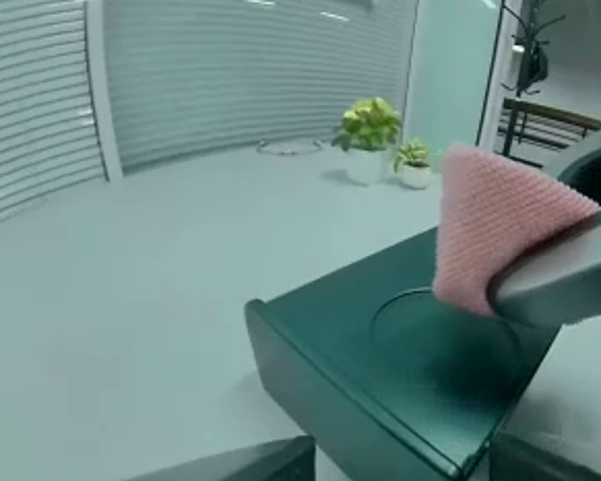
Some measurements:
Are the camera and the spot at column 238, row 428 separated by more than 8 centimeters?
Yes.
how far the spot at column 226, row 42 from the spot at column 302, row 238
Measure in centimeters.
About 65.0 centimeters.
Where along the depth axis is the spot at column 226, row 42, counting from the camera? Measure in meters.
About 0.760 meters.
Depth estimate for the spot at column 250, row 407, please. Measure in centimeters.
About 18.6 centimeters.
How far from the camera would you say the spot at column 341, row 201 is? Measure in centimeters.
About 50.1 centimeters.
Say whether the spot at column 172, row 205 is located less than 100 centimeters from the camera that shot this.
Yes.
